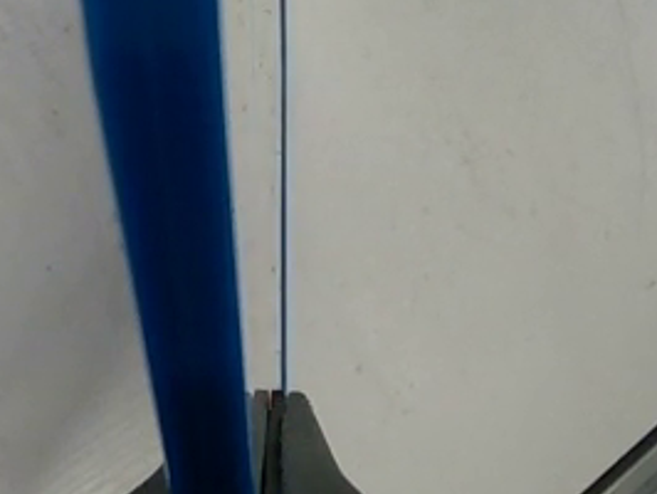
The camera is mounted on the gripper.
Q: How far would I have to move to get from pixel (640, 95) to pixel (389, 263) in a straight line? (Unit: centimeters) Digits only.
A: 15.8
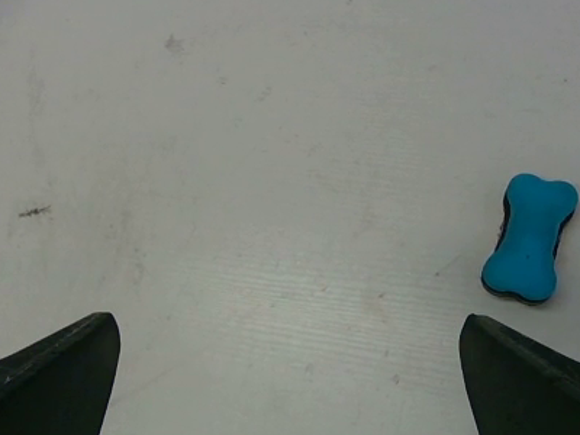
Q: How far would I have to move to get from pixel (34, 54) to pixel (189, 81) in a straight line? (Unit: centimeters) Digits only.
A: 15.7
